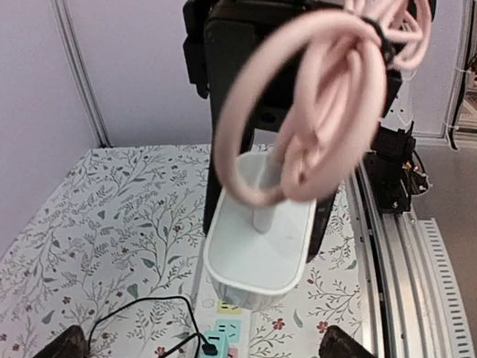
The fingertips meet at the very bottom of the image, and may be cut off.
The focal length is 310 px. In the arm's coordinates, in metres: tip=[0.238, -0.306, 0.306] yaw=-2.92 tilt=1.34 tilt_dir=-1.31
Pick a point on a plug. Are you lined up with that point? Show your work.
Plug: pixel (260, 237)
Spot straight below the gripper: below the image
Error right in the image ≈ 0.020 m
Error up in the image ≈ 0.016 m
Image right, in the arm's axes = (cos(yaw), sin(yaw)) = (cos(-2.92), sin(-2.92)) = (-0.976, -0.220)
Image up, in the arm's axes = (-sin(yaw), cos(yaw)) = (0.220, -0.976)
Move = error right × image right + error up × image up = 0.020 × (-0.976, -0.220) + 0.016 × (0.220, -0.976) = (-0.016, -0.020) m
Goal = tip + move = (0.238, -0.306) + (-0.016, -0.020) = (0.222, -0.326) m
Distance to move = √((-0.016)² + (-0.020)²) = 0.026 m
Lined up (within 0.02 m)? 0.026 ≥ 0.02, so no
